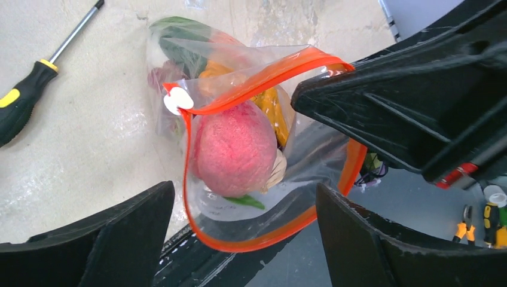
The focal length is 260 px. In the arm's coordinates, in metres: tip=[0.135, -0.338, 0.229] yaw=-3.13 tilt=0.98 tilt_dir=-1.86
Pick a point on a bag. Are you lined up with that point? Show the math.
Bag: at (263, 152)
Going straight down, the gripper lands at: (229, 183)
Error right in the picture ≈ 0.018 m
Error up in the picture ≈ 0.021 m
Picture right, in the arm's axes = (cos(yaw), sin(yaw)) = (cos(-3.13), sin(-3.13)) = (-1.000, -0.012)
Picture up, in the arm's axes = (-sin(yaw), cos(yaw)) = (0.012, -1.000)
Move = error right * picture right + error up * picture up = 0.018 * (-1.000, -0.012) + 0.021 * (0.012, -1.000) = (-0.018, -0.021) m
Target = tip + move = (0.135, -0.338) + (-0.018, -0.021) = (0.117, -0.359) m
Distance to move = sqrt((-0.018)^2 + (-0.021)^2) = 0.028 m
Lined up (within 0.02 m)? 0.028 >= 0.02, so no
